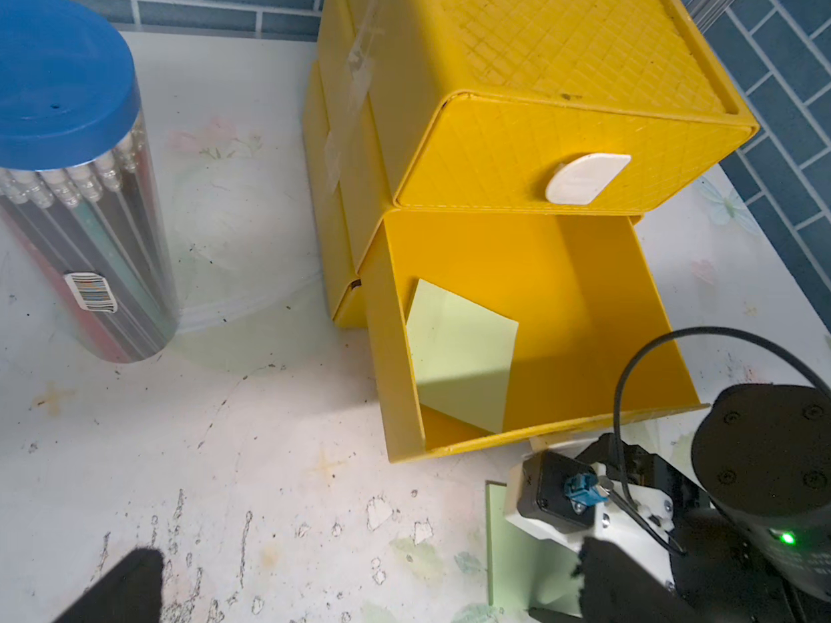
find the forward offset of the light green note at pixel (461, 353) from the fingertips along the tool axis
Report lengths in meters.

0.187 meters

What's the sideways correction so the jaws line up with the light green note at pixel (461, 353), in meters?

0.060 meters to the right

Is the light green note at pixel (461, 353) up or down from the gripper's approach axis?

down

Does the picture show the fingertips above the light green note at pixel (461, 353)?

no

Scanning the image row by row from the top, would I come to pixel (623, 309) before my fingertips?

yes

